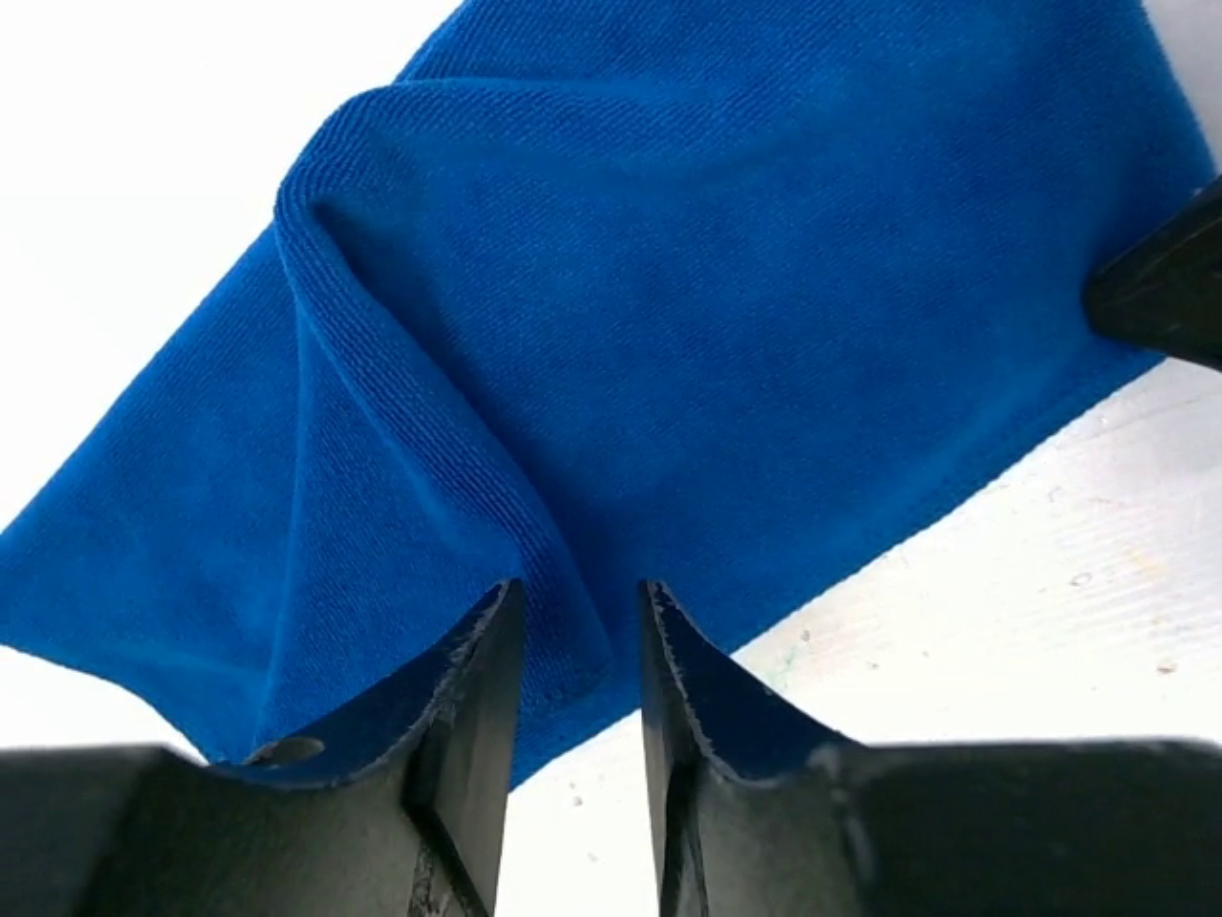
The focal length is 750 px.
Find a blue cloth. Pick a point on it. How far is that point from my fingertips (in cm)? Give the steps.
Where the fingertips would meet: at (582, 588), depth ≈ 14.8 cm
Blue cloth: at (684, 295), depth ≈ 16.3 cm
Forward = object depth − fingertip depth = 16.3 − 14.8 = 1.5 cm
Right of the fingertips ≈ 2.1 cm
Down from the fingertips ≈ -6.1 cm
Straight-line distance = √(forward² + right² + down²) = √(1.5² + 2.1² + (-6.1)²) = 6.6 cm
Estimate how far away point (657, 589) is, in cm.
13.4
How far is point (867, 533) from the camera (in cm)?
18.4
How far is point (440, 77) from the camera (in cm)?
15.1
